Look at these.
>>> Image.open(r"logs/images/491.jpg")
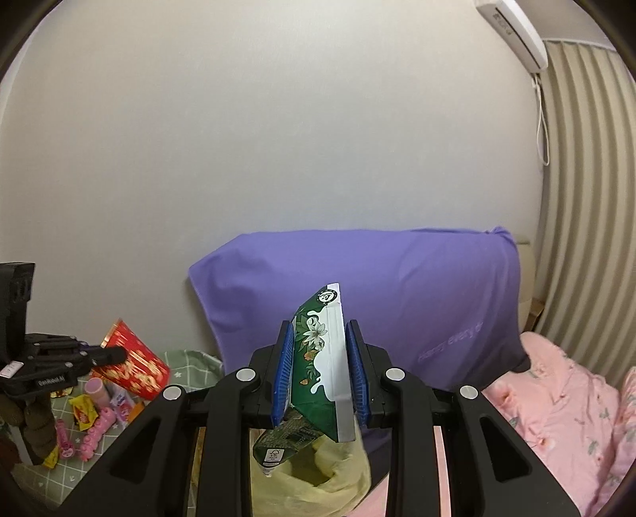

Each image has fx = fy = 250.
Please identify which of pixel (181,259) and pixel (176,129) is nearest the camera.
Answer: Pixel (176,129) is in front.
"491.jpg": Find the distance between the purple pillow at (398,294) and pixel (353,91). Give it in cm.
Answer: Around 44.4 cm.
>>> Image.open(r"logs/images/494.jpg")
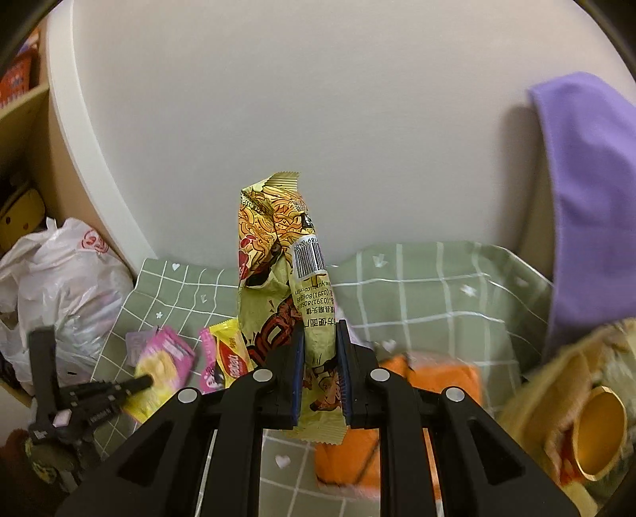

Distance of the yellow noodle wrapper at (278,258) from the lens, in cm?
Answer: Its depth is about 12.8 cm.
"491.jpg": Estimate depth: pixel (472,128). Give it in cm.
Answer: The depth is 61.5 cm.
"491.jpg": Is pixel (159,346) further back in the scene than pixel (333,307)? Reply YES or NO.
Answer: YES.
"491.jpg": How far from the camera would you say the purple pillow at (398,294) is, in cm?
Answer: 46.4 cm or so.
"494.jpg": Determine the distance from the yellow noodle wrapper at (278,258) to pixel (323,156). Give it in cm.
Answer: Around 15.0 cm, point to point.
